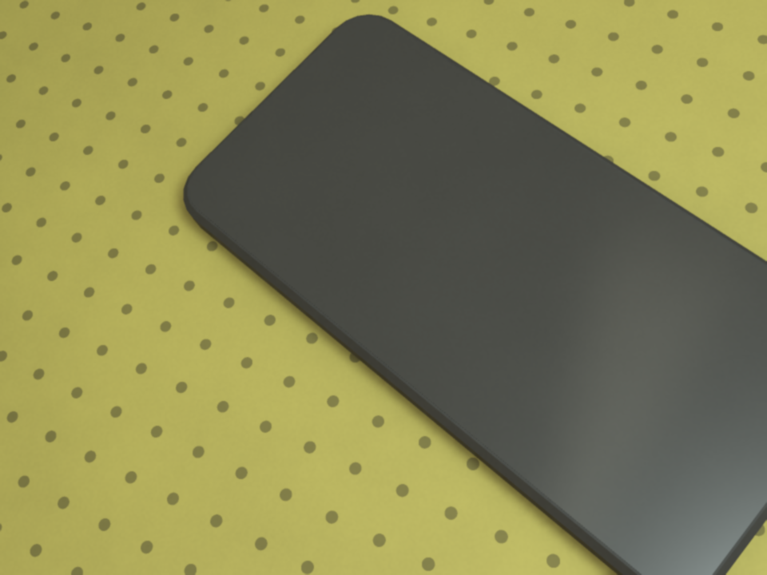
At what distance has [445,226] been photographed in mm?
202

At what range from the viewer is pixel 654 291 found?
18.9 cm

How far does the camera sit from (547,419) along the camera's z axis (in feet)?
0.598

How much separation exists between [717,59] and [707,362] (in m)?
0.080

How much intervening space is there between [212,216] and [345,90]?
0.144ft

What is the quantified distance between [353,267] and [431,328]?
0.074 feet

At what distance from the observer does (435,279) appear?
197 millimetres

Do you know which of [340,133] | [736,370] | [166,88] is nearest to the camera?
[736,370]

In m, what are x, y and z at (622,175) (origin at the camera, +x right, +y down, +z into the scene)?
(0.053, -0.025, 0.201)

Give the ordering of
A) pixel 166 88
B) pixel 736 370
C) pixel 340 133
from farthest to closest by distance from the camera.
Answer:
1. pixel 166 88
2. pixel 340 133
3. pixel 736 370

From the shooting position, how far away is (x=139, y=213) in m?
0.224

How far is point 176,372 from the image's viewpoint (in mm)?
206

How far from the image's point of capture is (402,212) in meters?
0.204

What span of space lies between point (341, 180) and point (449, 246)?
0.100ft

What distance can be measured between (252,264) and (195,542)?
2.41 inches

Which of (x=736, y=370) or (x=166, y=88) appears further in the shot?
(x=166, y=88)

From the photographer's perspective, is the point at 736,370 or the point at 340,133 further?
the point at 340,133

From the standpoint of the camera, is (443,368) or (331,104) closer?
(443,368)

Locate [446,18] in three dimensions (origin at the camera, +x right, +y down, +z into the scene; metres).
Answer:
(0.016, -0.069, 0.233)

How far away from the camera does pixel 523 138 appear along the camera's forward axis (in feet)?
0.681

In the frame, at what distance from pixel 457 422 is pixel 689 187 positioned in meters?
0.077

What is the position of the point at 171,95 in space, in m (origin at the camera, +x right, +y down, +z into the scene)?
(-0.055, -0.050, 0.236)

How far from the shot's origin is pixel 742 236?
20.0cm
